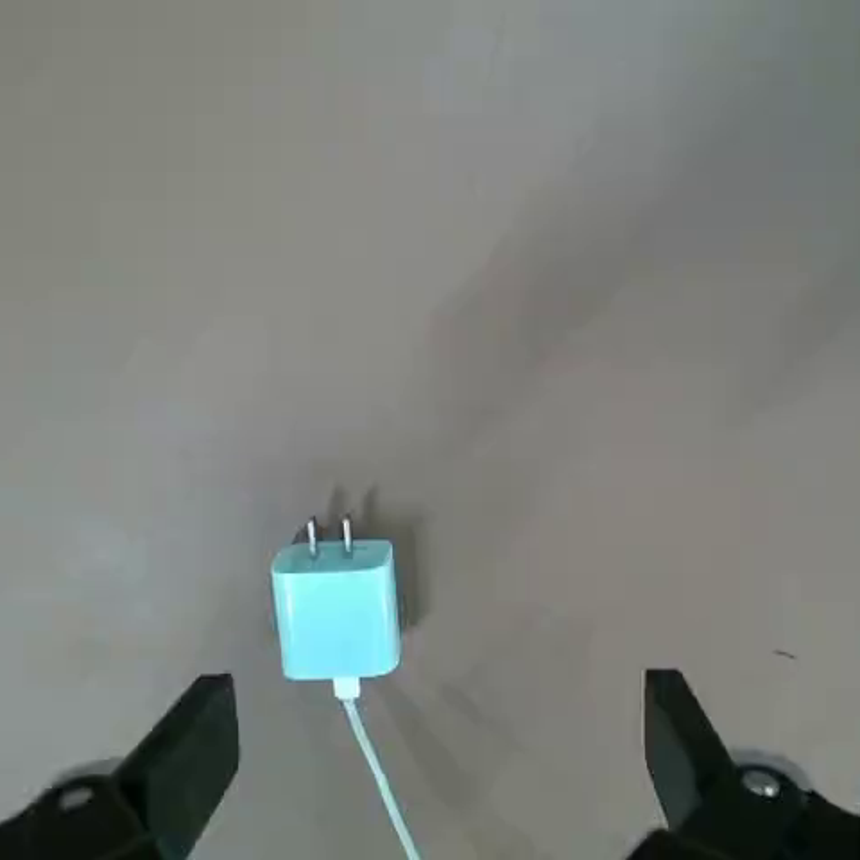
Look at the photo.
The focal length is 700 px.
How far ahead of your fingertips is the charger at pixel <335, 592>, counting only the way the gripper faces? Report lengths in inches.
3.4
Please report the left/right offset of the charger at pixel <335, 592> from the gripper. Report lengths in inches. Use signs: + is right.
-1.7
